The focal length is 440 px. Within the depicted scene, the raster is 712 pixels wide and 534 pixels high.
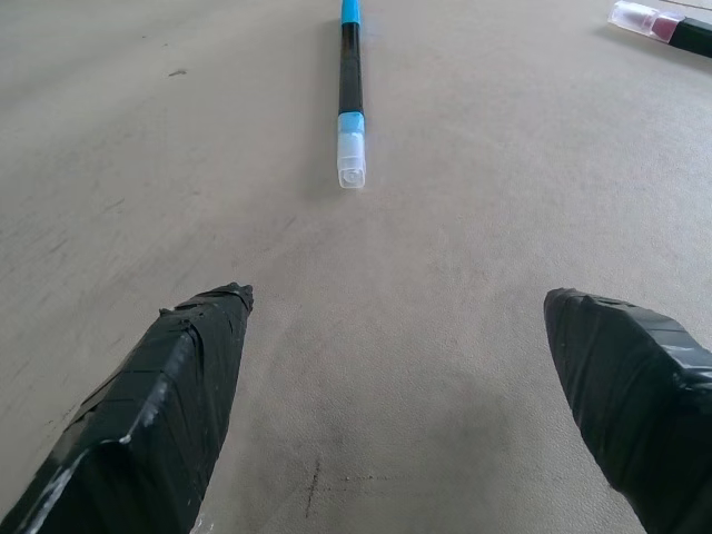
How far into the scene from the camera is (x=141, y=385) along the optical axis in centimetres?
6.1

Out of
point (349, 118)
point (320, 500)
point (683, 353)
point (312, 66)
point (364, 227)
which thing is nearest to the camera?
point (683, 353)

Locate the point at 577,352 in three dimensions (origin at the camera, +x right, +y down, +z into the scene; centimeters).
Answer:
(4.4, 1.7, 8.5)

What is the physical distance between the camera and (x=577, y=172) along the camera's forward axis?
0.503 ft

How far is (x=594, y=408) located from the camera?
0.259 ft

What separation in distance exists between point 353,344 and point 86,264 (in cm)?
9.1

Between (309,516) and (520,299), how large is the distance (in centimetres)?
7.7

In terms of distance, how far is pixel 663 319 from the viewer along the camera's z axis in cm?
7.3

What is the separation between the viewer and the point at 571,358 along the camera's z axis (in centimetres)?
8.7

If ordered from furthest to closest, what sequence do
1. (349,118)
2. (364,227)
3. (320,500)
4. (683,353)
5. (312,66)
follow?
1. (312,66)
2. (349,118)
3. (364,227)
4. (320,500)
5. (683,353)

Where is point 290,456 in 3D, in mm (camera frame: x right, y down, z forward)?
(-13, 43, 98)

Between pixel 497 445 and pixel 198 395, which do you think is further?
pixel 497 445

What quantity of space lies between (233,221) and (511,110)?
4.74 inches

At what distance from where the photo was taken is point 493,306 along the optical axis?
4.74 inches

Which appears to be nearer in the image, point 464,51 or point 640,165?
point 640,165

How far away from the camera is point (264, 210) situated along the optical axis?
149mm

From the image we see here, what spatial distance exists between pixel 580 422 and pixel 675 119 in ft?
0.487

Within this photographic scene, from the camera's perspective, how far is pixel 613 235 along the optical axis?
135mm

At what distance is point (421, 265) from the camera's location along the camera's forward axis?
13.1 cm

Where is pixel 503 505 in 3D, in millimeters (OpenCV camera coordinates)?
(31, 49, 89)

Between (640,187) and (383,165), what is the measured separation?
0.088 meters

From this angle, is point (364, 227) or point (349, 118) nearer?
point (364, 227)

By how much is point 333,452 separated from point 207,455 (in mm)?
34
